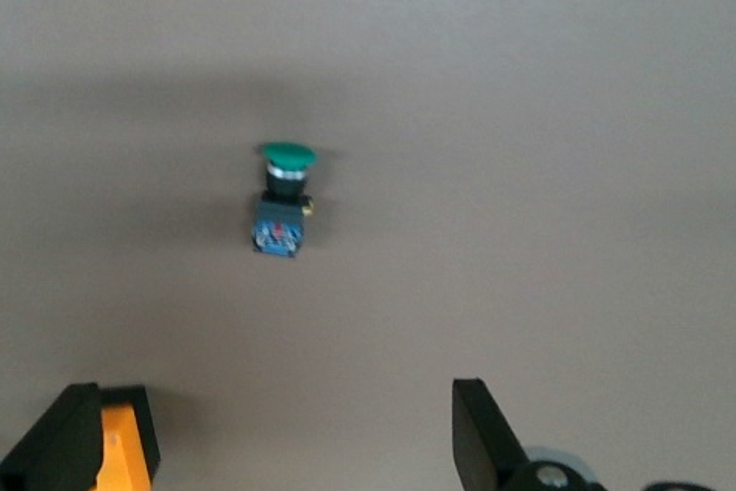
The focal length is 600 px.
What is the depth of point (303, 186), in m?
0.430
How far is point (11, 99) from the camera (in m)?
0.440
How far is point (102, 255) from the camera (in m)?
0.466
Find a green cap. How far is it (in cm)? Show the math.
Pixel: (290, 156)
Edge pixels: (266, 156), (315, 156)
Size in the image = 315 - 266 = 49 px
Actual size: about 3.5 cm
Depth = focal length * actual size / size in the image = 600 * 3.5 / 49 = 42.9 cm
